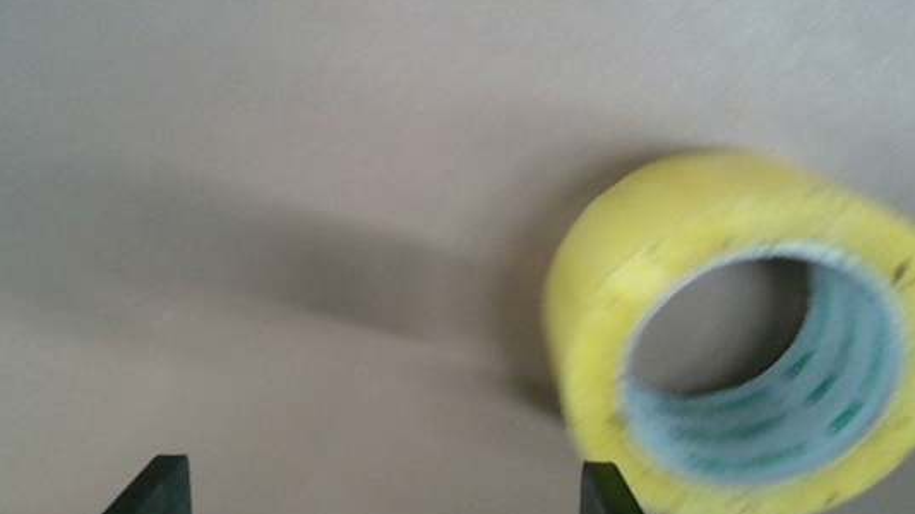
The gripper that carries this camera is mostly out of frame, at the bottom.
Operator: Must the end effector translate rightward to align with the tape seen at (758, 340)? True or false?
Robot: true
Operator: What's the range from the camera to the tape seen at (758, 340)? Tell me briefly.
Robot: Its depth is about 228 mm.
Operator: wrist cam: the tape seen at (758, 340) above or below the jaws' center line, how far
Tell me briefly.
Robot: The tape seen at (758, 340) is 24 mm up.
